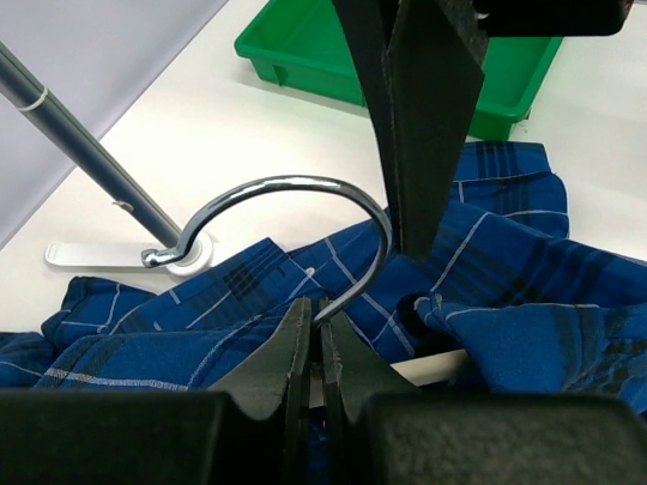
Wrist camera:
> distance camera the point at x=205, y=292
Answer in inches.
Approximately 17.0 inches
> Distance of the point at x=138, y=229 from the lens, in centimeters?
Approximately 56.4 centimeters
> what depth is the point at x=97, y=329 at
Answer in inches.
Approximately 18.1 inches
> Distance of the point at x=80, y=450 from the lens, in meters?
Approximately 0.031 meters
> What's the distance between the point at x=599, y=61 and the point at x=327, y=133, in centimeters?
Approximately 33.1 centimeters
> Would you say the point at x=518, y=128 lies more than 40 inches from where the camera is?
No
